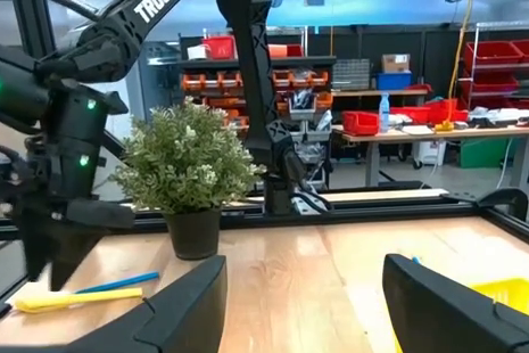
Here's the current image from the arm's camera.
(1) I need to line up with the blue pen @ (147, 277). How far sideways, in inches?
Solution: left by 6.8 in
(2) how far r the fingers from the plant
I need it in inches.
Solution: 14.4 in
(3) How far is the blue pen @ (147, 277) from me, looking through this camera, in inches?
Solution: 19.2 in
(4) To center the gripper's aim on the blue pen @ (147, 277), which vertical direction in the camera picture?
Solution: down
